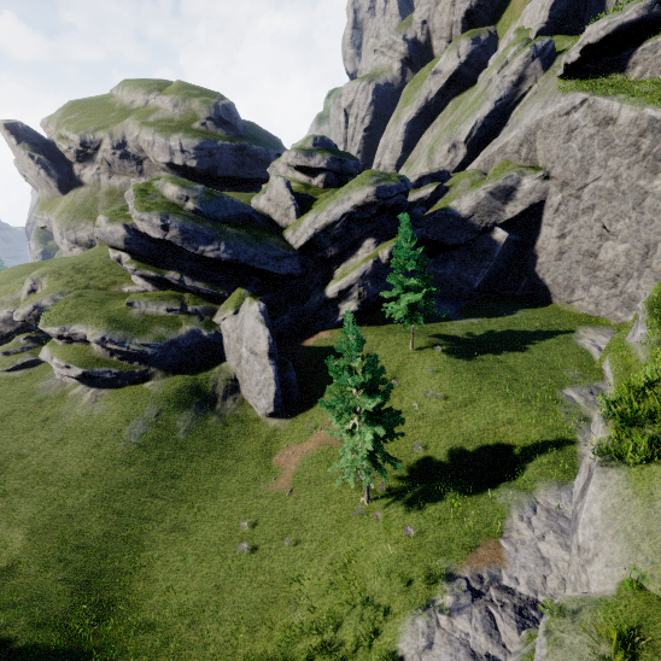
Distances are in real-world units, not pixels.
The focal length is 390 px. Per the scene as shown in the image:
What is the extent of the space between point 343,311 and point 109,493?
71.6ft

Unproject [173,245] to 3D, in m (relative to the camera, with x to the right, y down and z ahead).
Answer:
(-14.07, -7.76, 34.84)

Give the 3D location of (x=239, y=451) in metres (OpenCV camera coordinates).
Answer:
(-6.46, 8.59, 28.49)

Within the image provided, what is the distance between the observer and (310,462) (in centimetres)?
2580

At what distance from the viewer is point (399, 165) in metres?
61.9

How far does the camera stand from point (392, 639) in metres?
13.3

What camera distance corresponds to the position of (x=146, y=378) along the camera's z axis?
32907 mm

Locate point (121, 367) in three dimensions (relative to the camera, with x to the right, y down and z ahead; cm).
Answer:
(-1708, 289, 3252)

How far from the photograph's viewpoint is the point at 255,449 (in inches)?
1123

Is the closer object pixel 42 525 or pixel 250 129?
pixel 42 525

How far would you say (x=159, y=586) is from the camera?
2076 cm

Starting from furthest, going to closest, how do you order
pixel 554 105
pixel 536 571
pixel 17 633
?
1. pixel 554 105
2. pixel 17 633
3. pixel 536 571

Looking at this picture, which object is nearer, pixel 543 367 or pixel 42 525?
pixel 42 525

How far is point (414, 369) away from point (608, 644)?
21.4m

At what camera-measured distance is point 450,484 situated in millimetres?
20453

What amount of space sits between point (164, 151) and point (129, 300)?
2821 cm

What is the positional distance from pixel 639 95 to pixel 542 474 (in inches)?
1099

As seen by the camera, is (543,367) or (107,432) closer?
(543,367)

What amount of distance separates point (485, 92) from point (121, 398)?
4913cm

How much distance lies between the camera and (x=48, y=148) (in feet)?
197

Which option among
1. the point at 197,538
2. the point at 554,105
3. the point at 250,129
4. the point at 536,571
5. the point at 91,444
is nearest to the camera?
the point at 536,571

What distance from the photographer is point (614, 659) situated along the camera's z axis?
8.06 metres

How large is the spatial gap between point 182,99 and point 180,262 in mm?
35214
